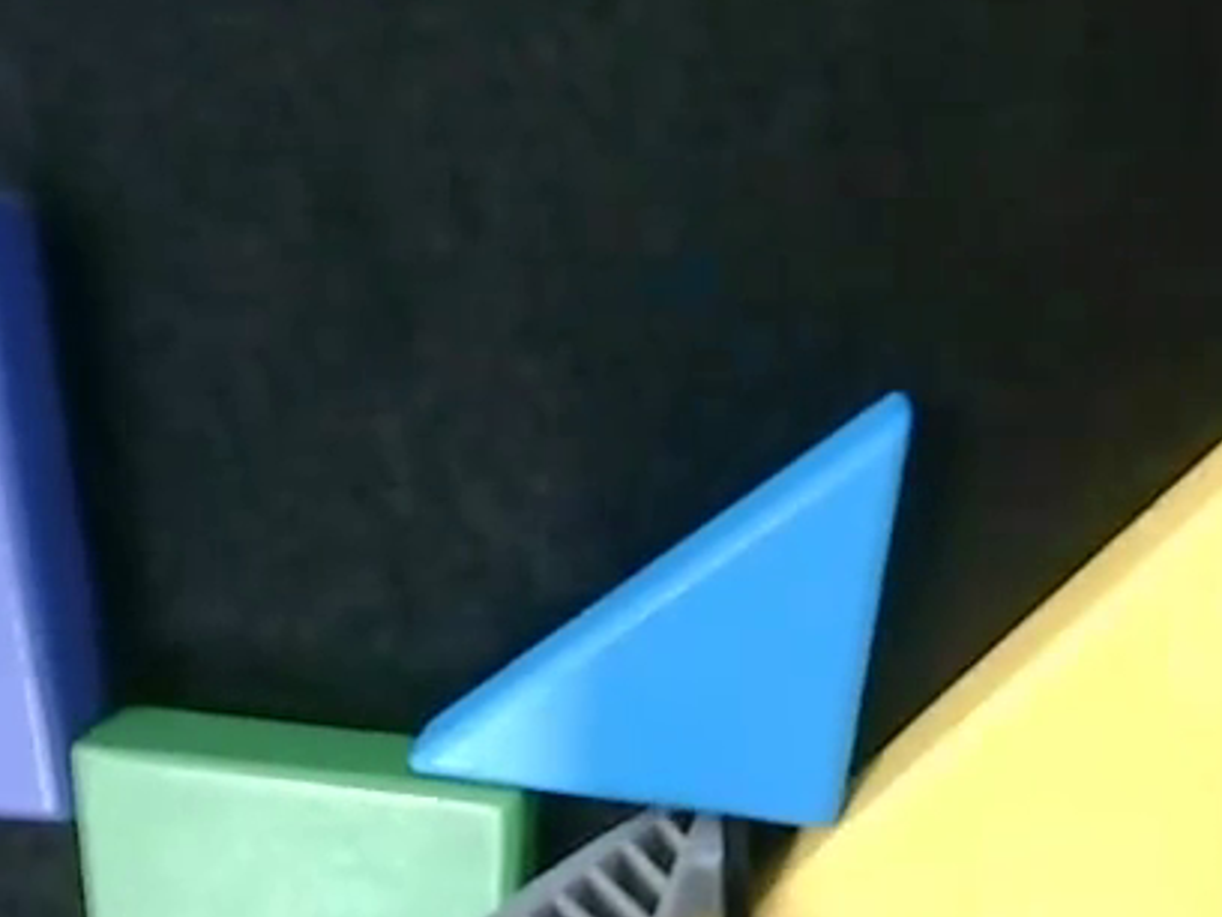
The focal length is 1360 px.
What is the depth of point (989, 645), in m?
0.105
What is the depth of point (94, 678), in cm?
10.5
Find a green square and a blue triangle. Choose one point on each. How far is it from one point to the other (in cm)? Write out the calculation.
Green square: pixel (292, 882), depth ≈ 10.5 cm
Blue triangle: pixel (699, 645), depth ≈ 9.7 cm
Offset across the image ≈ 3.7 cm
Depth offset = 10.5 − 9.7 = 0.8 cm
Total distance = √(offset across the image² + depth offset²) = √(3.7² + 0.8²) = 3.8 cm
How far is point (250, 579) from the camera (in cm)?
10.4
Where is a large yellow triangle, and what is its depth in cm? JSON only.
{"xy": [1115, 903], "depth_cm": 10.8}
